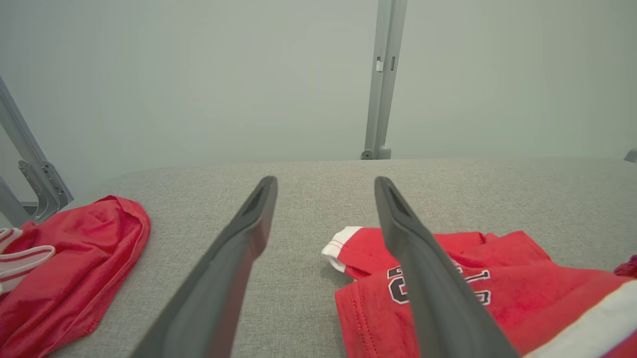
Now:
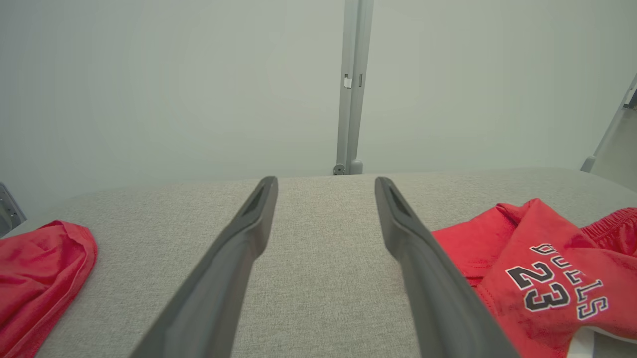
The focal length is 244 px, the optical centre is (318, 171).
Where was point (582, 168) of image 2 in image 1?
[626, 158]
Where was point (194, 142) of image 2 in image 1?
[226, 126]
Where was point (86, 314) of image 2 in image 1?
[146, 281]
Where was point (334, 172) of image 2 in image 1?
[362, 157]
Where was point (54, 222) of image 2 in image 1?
[109, 196]
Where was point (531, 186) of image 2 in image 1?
[576, 175]
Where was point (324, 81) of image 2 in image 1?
[355, 64]
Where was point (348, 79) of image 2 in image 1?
[380, 63]
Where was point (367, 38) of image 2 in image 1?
[402, 19]
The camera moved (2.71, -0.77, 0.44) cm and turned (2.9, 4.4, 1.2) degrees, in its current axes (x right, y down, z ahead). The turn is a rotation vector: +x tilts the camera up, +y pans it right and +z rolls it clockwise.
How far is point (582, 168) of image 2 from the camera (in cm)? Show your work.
Same point in image 1: (626, 158)
Lens distortion: too large to triangulate
Depth ~ 90.2 cm
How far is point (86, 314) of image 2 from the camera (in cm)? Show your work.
Same point in image 1: (146, 281)
Lens distortion: too large to triangulate
Depth ~ 19.8 cm
